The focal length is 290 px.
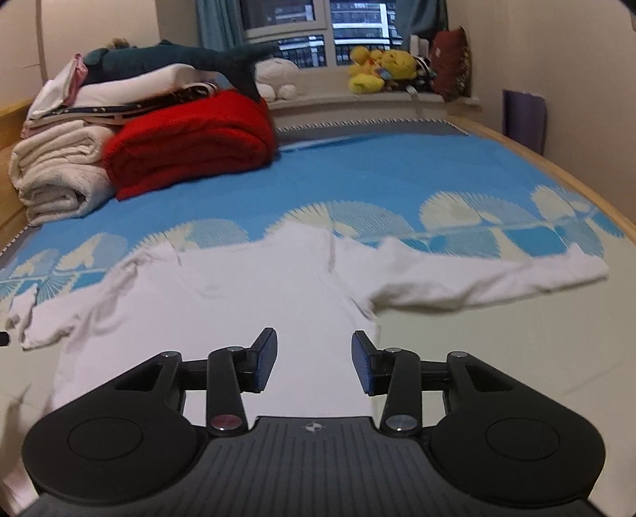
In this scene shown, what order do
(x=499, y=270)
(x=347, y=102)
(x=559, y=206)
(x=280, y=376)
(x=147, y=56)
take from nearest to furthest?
(x=280, y=376)
(x=499, y=270)
(x=559, y=206)
(x=147, y=56)
(x=347, y=102)

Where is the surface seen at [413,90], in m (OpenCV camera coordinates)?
(0.494, -0.855, 1.217)

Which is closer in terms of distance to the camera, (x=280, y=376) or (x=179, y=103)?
(x=280, y=376)

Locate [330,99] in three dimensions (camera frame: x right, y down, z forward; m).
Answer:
(0.082, -0.772, 1.233)

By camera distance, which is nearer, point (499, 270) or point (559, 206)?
point (499, 270)

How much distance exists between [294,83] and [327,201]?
98.5 centimetres

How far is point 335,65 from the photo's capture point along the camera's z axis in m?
1.892

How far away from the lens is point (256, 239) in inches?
22.39

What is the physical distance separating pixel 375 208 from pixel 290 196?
21.7cm

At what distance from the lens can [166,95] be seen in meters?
0.806

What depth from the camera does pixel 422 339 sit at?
0.335 meters

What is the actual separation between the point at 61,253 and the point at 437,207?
3.394 ft

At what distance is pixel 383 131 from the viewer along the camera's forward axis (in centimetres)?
111.3

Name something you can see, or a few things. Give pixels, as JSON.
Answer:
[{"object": "wall", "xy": [577, 99]}]

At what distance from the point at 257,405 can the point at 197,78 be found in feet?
3.510

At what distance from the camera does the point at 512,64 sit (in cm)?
90.2

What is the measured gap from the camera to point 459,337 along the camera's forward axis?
0.327 meters

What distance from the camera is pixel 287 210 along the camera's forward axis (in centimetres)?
65.0
